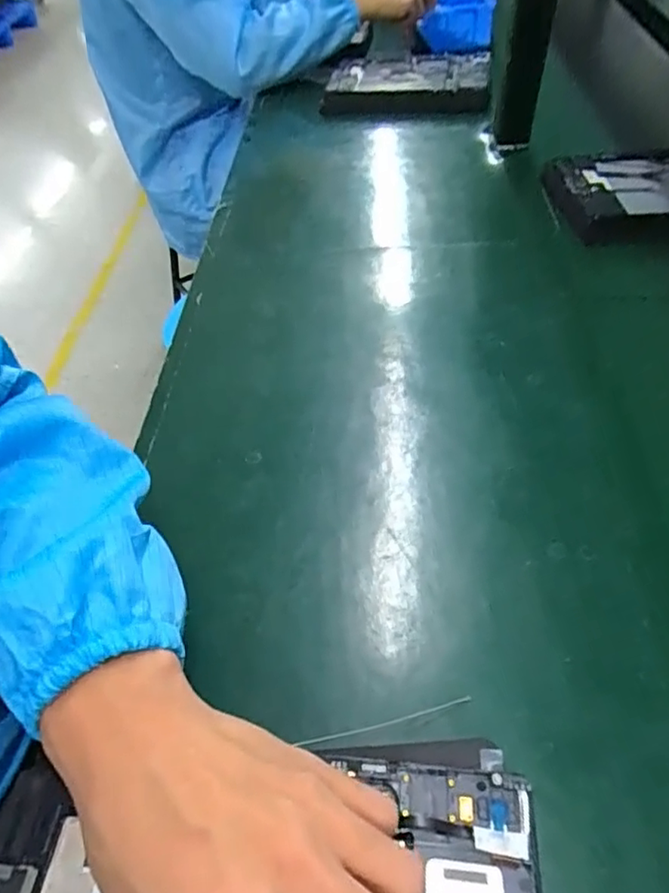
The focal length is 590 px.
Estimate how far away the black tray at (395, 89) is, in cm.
94.8
